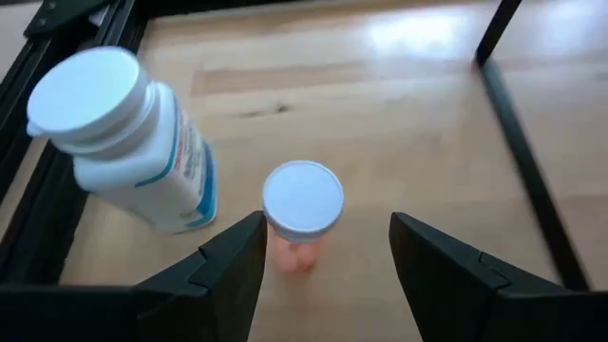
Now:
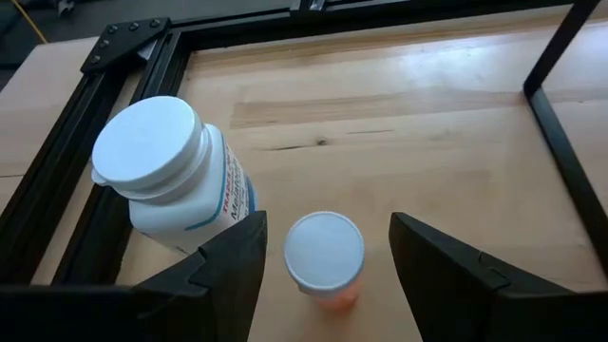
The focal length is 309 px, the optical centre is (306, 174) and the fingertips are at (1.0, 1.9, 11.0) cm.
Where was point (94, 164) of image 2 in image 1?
[30, 116]
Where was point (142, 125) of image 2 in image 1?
[82, 78]
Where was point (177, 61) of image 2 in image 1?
[132, 28]
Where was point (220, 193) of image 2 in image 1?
[171, 150]
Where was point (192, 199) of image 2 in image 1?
[139, 154]
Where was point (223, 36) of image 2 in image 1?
[182, 2]
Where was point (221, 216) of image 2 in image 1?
[173, 173]
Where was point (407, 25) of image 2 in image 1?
out of view
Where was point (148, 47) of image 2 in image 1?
[100, 13]
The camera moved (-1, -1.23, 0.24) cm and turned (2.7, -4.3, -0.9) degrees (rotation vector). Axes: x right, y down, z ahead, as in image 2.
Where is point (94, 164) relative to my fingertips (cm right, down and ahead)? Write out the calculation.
Same point in image 1: (30, 116)
Lens distortion: small
Without the rotation = (30, 116) rotated by (-2.7, 4.3, 0.9) degrees = (72, 130)
Shift in y = 130 - 164 = -34 px
Pixels from centre = 130 - 174 = -44 px
Depth = (focal length * move down - pixels from centre * move ahead) / shift = (309 * (-1.23) - (-44) * 0.24) / (-34) = (-380.07 - (-10.56)) / (-34) = -369.51 / (-34) = 10.9 cm
Right of the camera = (x - centre x) * depth / focal length = (94 - 306) * 10.9 / 309 = -7.5 cm
Down from the camera = (y - centre y) * depth / focal length = (164 - 174) * 10.9 / 309 = -0.4 cm
Offset = (right, down, depth) - fingertips = (-7.5, -0.4, 10.9) - (1.0, 1.9, 11.0) = (-8.5, -2.3, -0.1) cm
Between the fingers? no
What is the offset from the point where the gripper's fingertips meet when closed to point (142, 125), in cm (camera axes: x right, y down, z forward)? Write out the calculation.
Same point in image 1: (82, 78)
Lens distortion: small
Without the rotation = (82, 78) rotated by (-2.7, 4.3, 0.9) degrees = (120, 95)
Shift in y = 95 - 125 = -30 px
Pixels from centre = 95 - 174 = -79 px
Depth = (focal length * move down - pixels from centre * move ahead) / shift = (309 * (-1.23) - (-79) * 0.24) / (-30) = (-380.07 - (-18.96)) / (-30) = -361.11 / (-30) = 12.0 cm
Right of the camera = (x - centre x) * depth / focal length = (142 - 306) * 12.0 / 309 = -6.4 cm
Down from the camera = (y - centre y) * depth / focal length = (125 - 174) * 12.0 / 309 = -1.9 cm
Offset = (right, down, depth) - fingertips = (-6.4, -1.9, 12.0) - (1.0, 1.9, 11.0) = (-7.4, -3.8, 1.0) cm
Between the fingers? no
